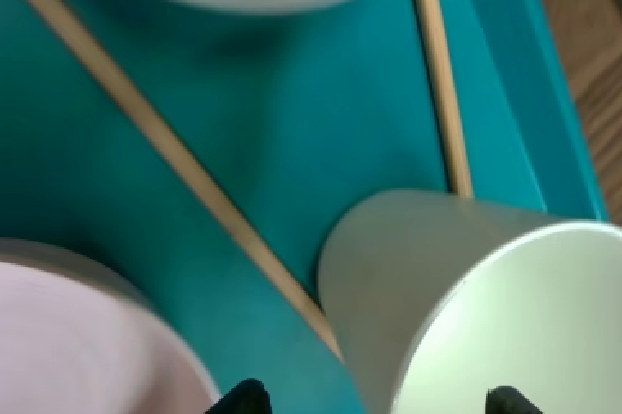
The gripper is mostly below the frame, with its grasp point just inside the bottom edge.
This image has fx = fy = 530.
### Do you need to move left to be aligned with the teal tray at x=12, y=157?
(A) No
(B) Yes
(B)

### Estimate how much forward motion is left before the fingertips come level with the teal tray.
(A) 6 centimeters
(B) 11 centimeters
(A)

